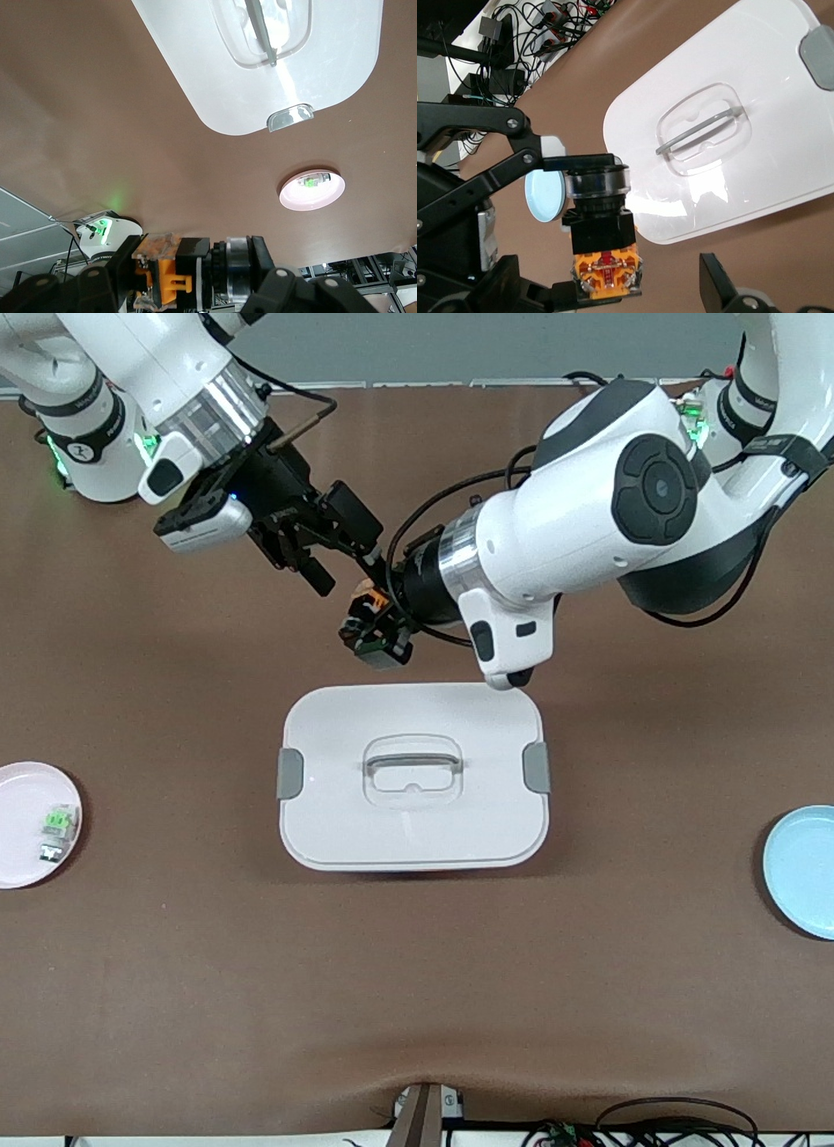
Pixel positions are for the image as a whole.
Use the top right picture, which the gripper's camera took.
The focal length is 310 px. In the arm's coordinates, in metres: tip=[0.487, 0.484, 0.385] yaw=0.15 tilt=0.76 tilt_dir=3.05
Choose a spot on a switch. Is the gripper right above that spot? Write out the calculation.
Switch: pixel (604, 234)
Going straight down, the gripper lands at: (760, 208)
Gap right in the image ≈ -0.016 m
Gap up in the image ≈ 0.009 m (measured in the arm's xy plane; from this camera angle, the point appears below the landing spot)
Image right, in the arm's axes = (cos(yaw), sin(yaw)) = (cos(0.15), sin(0.15)) = (0.989, 0.149)
Image up, in the arm's axes = (-sin(yaw), cos(yaw)) = (-0.149, 0.989)
Move = gap right * image right + gap up * image up = -0.016 * (0.989, 0.149) + 0.009 * (-0.149, 0.989) = (-0.017, 0.007) m
Goal = tip + move = (0.487, 0.484) + (-0.017, 0.007) = (0.470, 0.491) m
Length of the move = sqrt((-0.017)^2 + 0.007^2) = 0.018 m
Lined up (within 0.02 m)? 0.018 < 0.02, so yes
